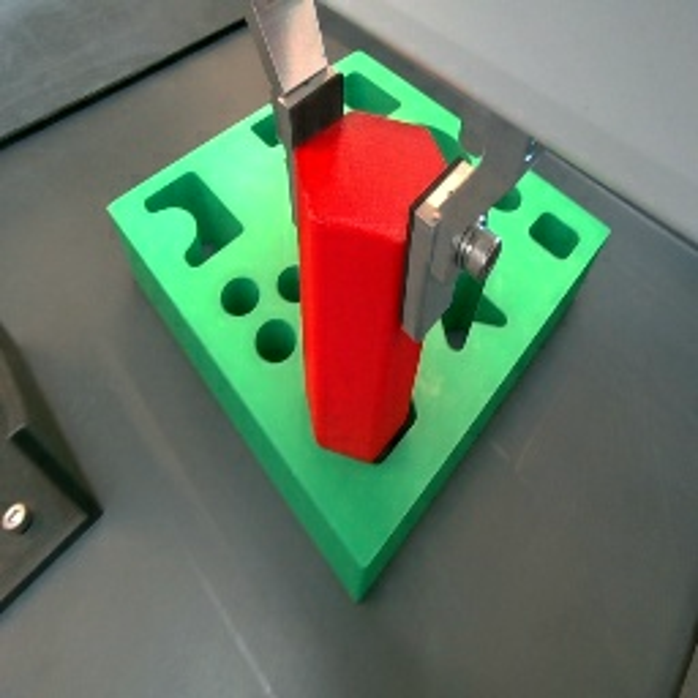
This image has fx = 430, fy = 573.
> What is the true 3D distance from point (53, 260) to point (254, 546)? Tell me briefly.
The distance of point (53, 260) from point (254, 546) is about 0.23 m.
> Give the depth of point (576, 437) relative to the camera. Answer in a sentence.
Seen from the camera, point (576, 437) lies at a depth of 0.26 m.
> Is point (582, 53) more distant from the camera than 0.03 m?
Yes
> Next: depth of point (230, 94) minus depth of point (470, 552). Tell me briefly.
The range offset of point (230, 94) beyond point (470, 552) is 0.19 m.
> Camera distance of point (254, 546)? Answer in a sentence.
Seen from the camera, point (254, 546) lies at a depth of 0.22 m.
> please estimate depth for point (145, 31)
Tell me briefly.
In camera coordinates, point (145, 31) has a depth of 0.42 m.
